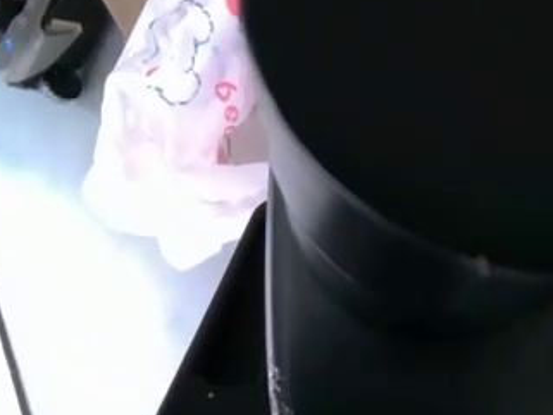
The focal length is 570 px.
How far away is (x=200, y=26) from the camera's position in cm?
37.6

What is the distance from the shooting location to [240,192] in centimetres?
27.4

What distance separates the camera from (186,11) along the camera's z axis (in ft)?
1.231

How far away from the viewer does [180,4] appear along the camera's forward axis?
1.230 feet
